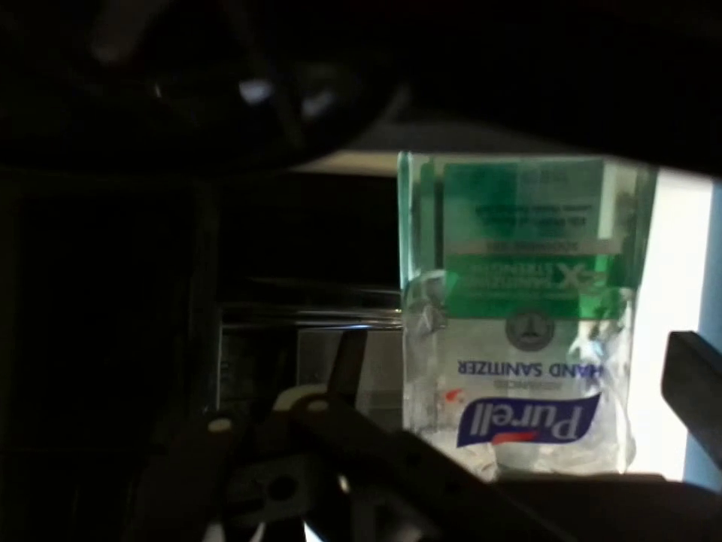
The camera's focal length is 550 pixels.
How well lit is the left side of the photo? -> Very dark and underexposed
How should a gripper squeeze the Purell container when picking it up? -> Gently, around its sides
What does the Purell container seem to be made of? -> It seems to be made of clear plastic.
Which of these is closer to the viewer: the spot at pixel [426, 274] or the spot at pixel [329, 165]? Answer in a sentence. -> Pretty sure it's the spot at pixel [426, 274].
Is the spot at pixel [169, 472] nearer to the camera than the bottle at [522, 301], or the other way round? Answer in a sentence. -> The spot at pixel [169, 472] is the nearer one.
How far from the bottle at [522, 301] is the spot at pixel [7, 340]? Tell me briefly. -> roughly 19.0 cm
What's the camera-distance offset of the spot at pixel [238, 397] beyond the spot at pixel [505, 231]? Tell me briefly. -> By about 24.0 cm.
